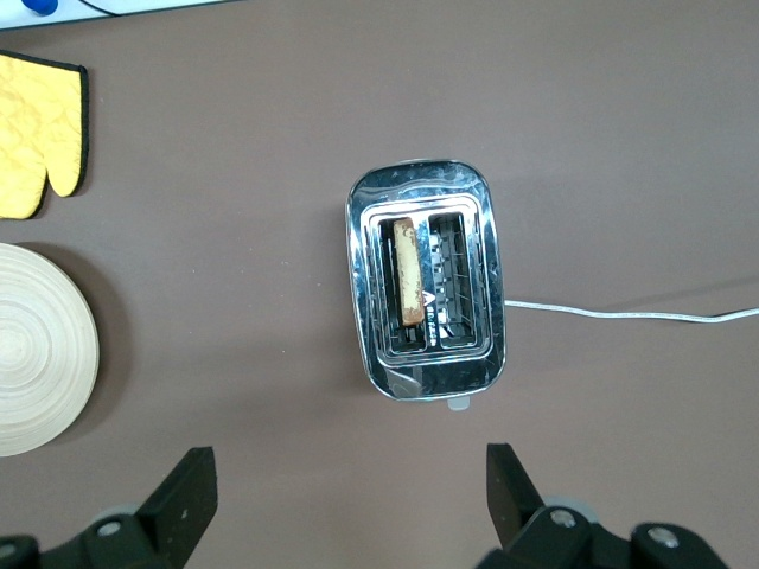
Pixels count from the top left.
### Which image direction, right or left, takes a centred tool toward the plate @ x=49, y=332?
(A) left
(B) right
(A) left

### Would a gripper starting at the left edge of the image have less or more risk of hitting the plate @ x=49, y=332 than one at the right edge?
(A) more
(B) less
(A) more

